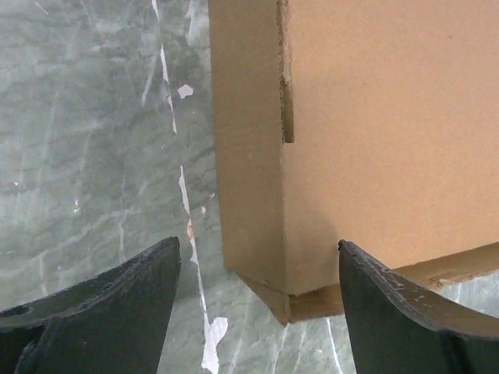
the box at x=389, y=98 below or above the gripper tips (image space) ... above
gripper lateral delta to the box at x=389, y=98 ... 0.060 m to the right
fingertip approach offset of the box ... 0.067 m
